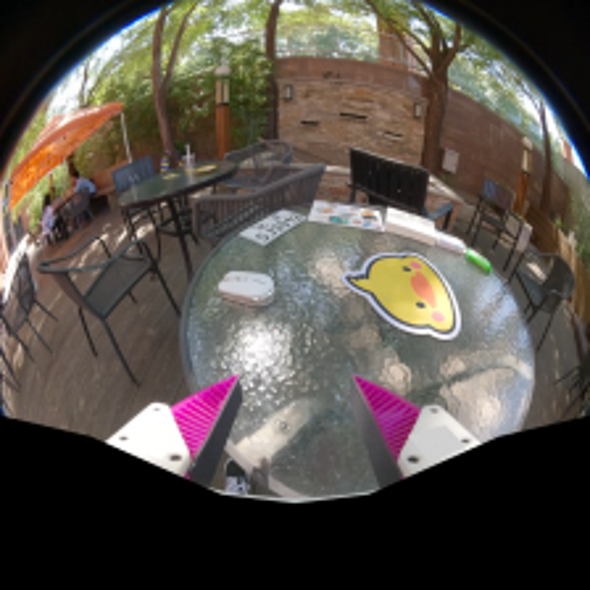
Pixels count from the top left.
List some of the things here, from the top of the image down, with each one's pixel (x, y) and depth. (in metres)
black metal chair: [256, 161]; 2.003 m
black metal chair: [140, 169]; 1.650 m
black metal chair: [385, 180]; 0.996 m
round patio table: [172, 185]; 0.971 m
colorful sticker sheet: [341, 214]; 0.626 m
black metal chair: [214, 217]; 0.967 m
white box: [417, 227]; 0.549 m
green marker: [472, 256]; 0.494 m
black metal chair: [122, 272]; 0.961 m
white case: [238, 285]; 0.376 m
yellow duck mat: [406, 291]; 0.402 m
round patio table: [296, 359]; 0.300 m

